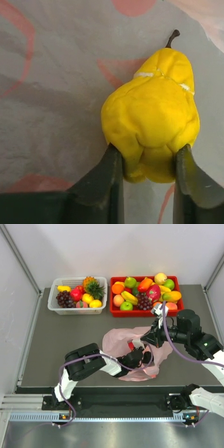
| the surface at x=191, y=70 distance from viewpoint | 5.7 inches |
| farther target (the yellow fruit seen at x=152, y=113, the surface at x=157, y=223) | The surface at x=157, y=223 |
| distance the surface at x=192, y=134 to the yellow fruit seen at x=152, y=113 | 1.0 inches |
